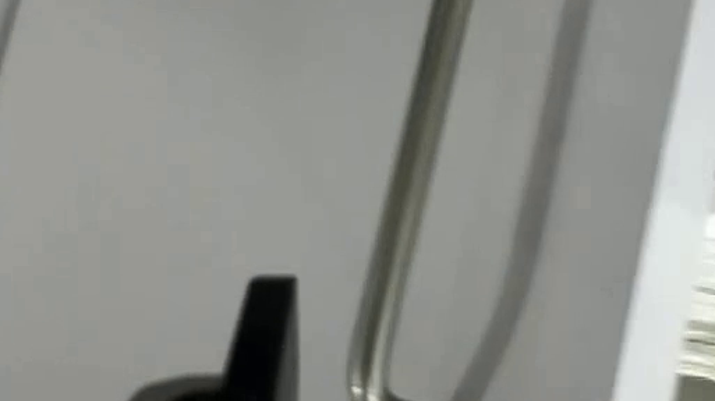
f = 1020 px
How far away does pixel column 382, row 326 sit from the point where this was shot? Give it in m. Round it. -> 0.17
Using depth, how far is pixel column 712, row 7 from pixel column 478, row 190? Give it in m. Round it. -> 0.05
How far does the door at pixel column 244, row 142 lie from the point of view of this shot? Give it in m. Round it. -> 0.28
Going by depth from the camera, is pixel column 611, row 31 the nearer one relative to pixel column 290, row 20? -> Yep
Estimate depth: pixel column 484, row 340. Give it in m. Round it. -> 0.18
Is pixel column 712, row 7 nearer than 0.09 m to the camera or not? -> Nope
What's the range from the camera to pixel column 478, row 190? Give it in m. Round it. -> 0.19
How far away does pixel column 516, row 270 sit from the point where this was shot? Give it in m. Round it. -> 0.18
